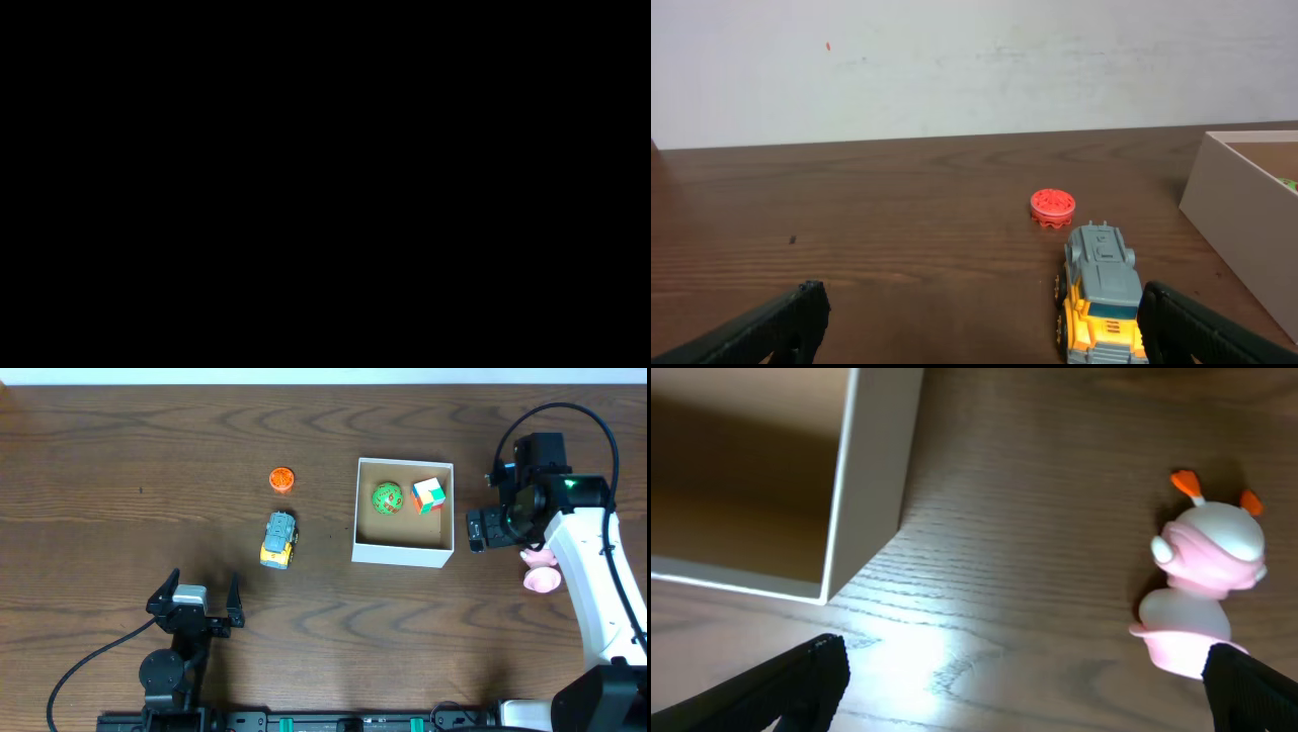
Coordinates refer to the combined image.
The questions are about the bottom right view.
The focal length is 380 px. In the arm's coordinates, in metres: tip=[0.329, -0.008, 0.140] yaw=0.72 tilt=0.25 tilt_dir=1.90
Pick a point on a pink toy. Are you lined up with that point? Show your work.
Pink toy: at (1202, 572)
Where the gripper would land: (1000, 538)
Offset right in the picture ~ 0.113 m
Offset up in the picture ~ -0.012 m
Picture right, in the arm's axes = (cos(yaw), sin(yaw)) = (cos(0.72), sin(0.72)) = (0.752, 0.659)
Picture up, in the arm's axes = (-sin(yaw), cos(yaw)) = (-0.659, 0.752)
Move = offset right * picture right + offset up * picture up = 0.113 * (0.752, 0.659) + (-0.012) * (-0.659, 0.752) = (0.093, 0.065) m
Target = tip + move = (0.329, -0.008) + (0.093, 0.065) = (0.422, 0.057) m
Length of the move = sqrt(0.093**2 + 0.065**2) = 0.113 m
Lined up (within 0.02 m)? 0.113 >= 0.02, so no
